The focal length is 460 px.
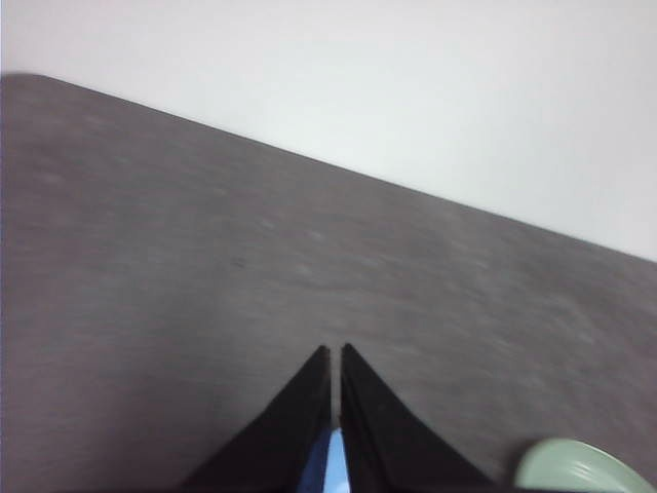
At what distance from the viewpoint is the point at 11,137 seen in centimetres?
52.2

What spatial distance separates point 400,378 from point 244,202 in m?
0.291

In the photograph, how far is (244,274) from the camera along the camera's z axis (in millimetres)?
500

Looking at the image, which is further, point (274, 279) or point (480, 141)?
point (480, 141)

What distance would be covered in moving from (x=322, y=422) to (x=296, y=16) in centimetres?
61.2

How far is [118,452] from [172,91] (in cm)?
49.8

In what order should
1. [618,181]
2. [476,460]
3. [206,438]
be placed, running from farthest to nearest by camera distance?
[618,181]
[476,460]
[206,438]

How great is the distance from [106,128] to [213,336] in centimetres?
34.4

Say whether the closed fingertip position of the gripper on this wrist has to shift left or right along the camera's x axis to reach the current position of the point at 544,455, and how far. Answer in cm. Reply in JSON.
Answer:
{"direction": "right", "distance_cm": 19.8}

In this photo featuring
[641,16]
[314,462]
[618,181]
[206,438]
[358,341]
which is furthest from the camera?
[618,181]

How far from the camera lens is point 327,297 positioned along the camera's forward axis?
0.523 m

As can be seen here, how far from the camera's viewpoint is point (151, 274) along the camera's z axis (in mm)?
452

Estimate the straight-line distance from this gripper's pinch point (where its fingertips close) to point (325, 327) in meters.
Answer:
0.369

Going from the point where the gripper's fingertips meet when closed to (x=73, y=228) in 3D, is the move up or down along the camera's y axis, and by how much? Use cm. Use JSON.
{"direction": "up", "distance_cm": 4.8}

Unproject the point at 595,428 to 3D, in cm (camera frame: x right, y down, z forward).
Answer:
(29.5, 20.7, 53.3)

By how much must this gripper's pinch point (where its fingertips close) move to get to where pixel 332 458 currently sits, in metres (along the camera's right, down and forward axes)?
(-0.004, 0.135, 0.242)

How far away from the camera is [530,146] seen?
0.763m

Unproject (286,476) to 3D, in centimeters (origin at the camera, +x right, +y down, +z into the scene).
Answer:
(-0.7, 3.4, 7.0)

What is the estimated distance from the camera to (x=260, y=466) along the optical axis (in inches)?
2.81

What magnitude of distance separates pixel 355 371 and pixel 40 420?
0.313m

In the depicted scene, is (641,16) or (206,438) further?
(641,16)

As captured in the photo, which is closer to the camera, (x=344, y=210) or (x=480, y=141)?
(x=344, y=210)

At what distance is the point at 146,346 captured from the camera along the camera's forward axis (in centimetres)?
39.3

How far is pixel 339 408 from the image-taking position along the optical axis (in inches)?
16.56

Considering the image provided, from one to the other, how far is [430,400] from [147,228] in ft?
1.127

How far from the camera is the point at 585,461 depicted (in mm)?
467

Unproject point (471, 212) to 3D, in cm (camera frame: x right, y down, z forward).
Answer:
(24.1, -6.2, 83.1)
